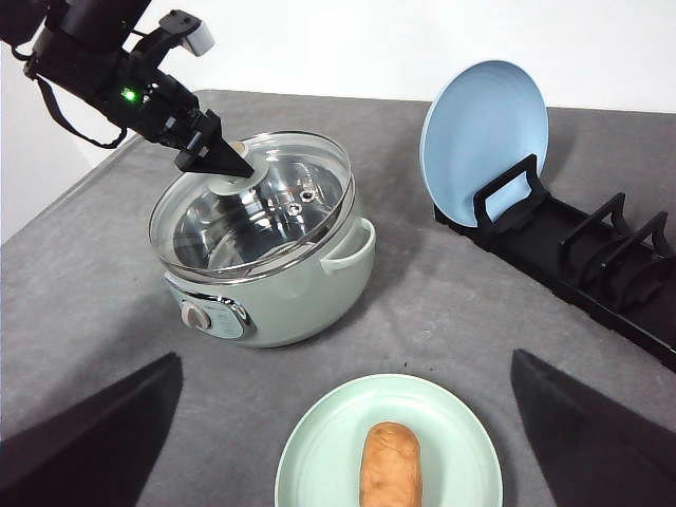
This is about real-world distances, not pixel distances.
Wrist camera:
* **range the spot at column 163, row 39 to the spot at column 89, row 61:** 7.3 cm
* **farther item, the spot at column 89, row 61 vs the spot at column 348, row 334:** The spot at column 348, row 334
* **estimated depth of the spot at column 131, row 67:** 41.5 cm
